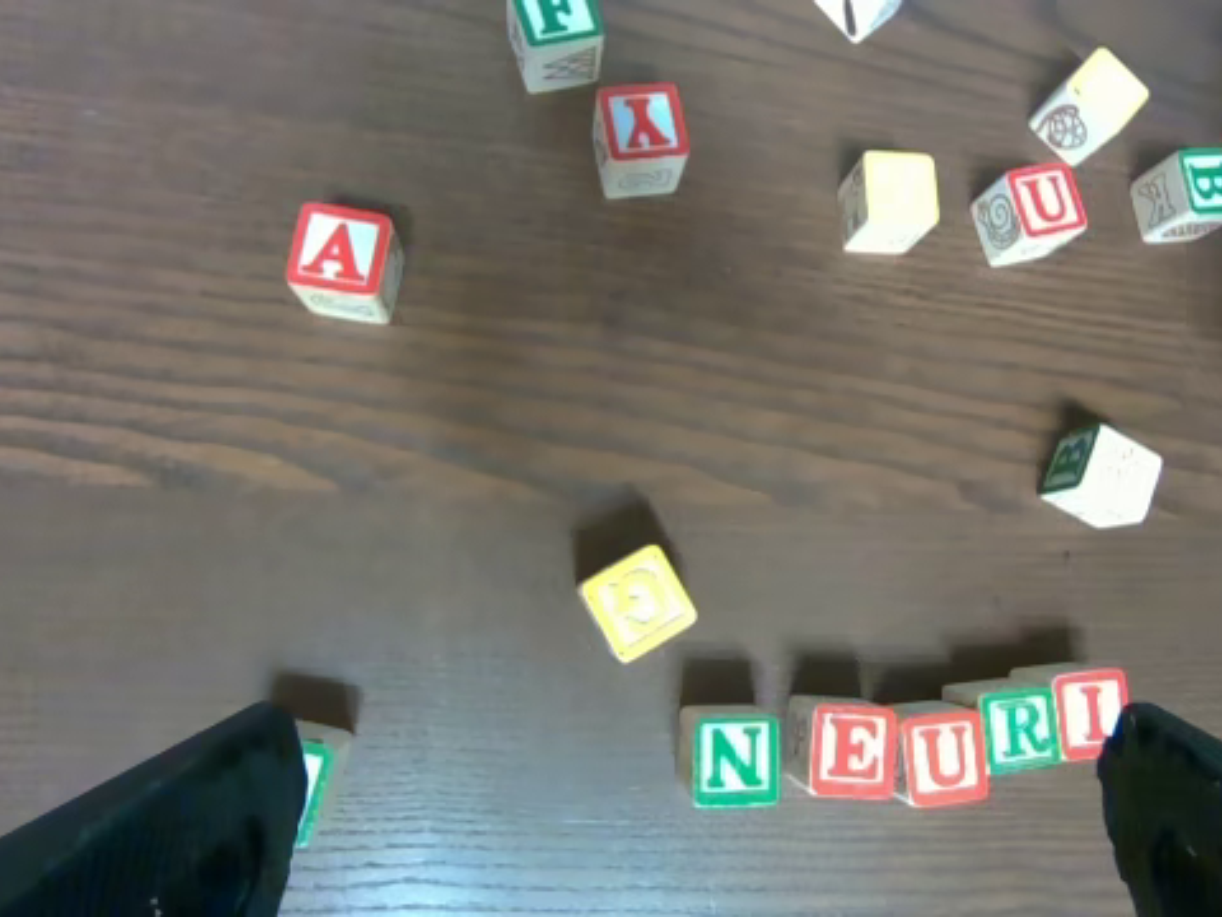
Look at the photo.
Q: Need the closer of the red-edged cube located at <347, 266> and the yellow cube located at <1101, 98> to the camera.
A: The red-edged cube, I think.
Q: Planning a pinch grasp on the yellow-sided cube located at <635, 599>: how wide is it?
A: That'd be about 31 millimeters.
